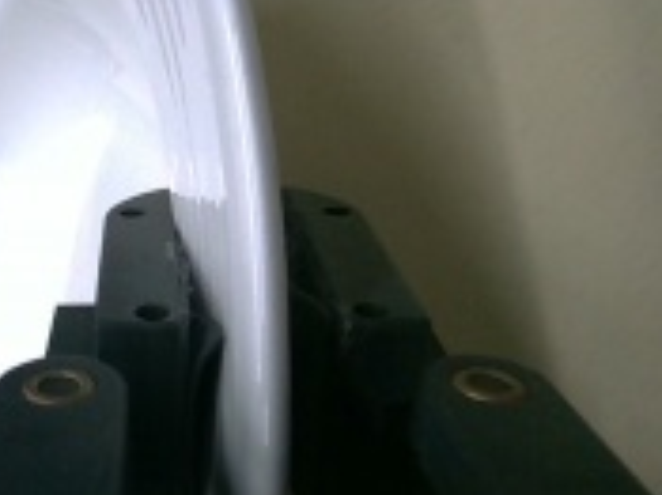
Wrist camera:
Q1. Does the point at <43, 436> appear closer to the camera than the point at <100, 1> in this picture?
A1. Yes.

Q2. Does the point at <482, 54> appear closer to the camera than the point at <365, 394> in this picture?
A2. No.

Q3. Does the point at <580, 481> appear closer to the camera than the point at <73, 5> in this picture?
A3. Yes.

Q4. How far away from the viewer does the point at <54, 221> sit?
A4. 19.4 cm.

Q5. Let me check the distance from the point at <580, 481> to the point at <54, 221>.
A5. 15.5 cm.

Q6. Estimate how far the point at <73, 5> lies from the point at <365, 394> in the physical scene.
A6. 12.7 cm.

